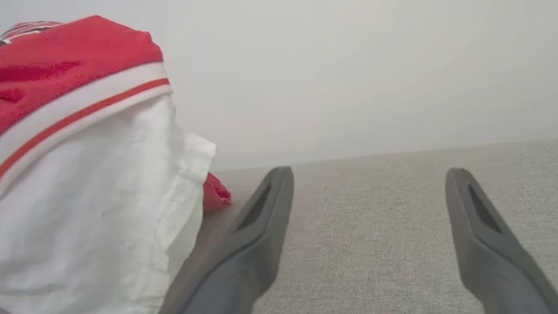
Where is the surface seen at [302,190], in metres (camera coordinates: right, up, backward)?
(0.024, -0.033, -0.399)

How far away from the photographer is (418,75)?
52.6 cm

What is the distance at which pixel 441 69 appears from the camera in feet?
1.676

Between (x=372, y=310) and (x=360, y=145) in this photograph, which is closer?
(x=372, y=310)

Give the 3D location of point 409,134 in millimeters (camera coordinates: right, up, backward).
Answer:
(198, 33, -574)

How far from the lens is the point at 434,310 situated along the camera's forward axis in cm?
22.6

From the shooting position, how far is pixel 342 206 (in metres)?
0.348

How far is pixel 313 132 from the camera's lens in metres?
0.626

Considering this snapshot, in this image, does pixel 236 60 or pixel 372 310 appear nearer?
pixel 372 310

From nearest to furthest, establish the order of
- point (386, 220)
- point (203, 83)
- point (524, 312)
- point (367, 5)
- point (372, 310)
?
1. point (524, 312)
2. point (372, 310)
3. point (386, 220)
4. point (367, 5)
5. point (203, 83)

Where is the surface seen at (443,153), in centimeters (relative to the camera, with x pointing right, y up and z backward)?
(16.8, 0.1, -38.0)

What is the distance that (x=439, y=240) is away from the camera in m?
0.271

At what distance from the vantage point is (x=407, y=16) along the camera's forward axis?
19.32 inches

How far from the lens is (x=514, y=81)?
19.07 inches

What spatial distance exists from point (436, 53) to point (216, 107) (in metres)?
0.356

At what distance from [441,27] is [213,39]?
13.19 inches

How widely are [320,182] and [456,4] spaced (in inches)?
11.79

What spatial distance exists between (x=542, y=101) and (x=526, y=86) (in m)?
0.033

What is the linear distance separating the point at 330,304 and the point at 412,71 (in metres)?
0.376

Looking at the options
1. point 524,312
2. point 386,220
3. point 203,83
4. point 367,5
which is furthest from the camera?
point 203,83

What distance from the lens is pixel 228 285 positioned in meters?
0.080

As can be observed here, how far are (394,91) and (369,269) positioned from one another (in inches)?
13.49

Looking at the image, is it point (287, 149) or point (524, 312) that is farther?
point (287, 149)
